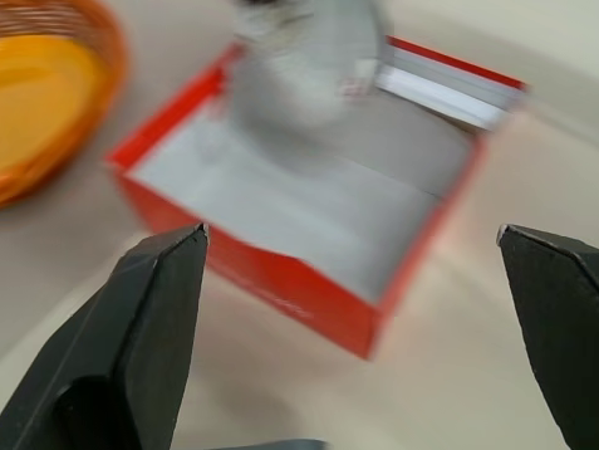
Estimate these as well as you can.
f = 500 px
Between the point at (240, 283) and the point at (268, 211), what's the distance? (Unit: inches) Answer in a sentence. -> Measured in 3D, the distance from the point at (240, 283) to the point at (268, 211) is 2.6 inches.
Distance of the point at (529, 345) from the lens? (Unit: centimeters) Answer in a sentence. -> The camera is separated from the point at (529, 345) by 9.1 centimeters.
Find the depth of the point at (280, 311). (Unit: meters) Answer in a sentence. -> Relative to the camera, the point at (280, 311) sits at a depth of 0.325 meters.
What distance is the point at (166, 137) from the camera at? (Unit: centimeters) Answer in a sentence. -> In this image, the depth of the point at (166, 137) is roughly 34.7 centimeters.
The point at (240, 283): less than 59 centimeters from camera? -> Yes.
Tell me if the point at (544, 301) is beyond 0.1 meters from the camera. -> No.
